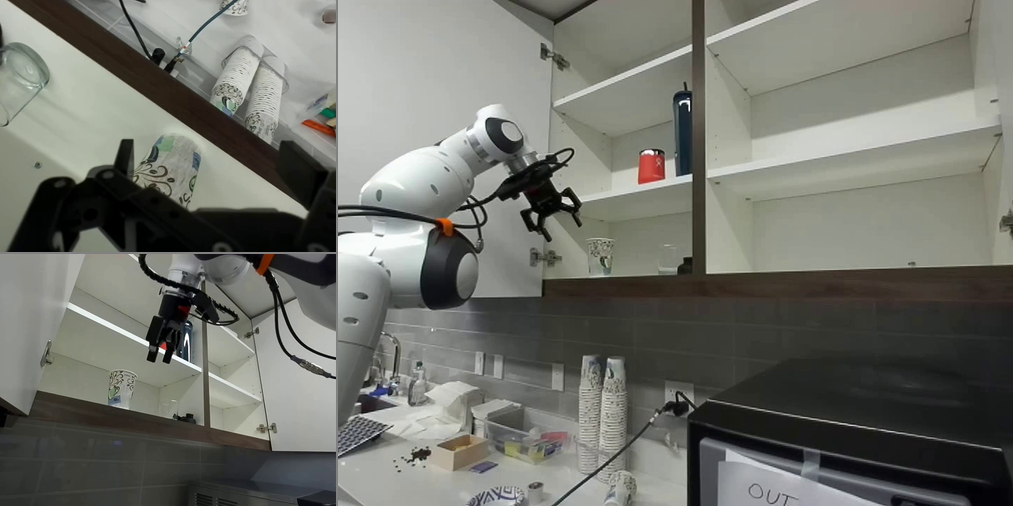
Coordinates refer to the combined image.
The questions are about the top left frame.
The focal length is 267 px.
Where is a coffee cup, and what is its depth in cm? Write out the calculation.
Position in the image: (170, 163)
Edge pixels: (147, 153), (197, 177)
Span in the image = √((197 − 147)² + (177 − 153)²) = 55 px
Real span ≈ 6.3 cm
Distance from the camera = focal length × real span / span in the image = 267 × 6.3 / 55 = 30.6 cm
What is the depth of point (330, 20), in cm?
72.7
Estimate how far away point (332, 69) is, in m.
0.858
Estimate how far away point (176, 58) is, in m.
0.770
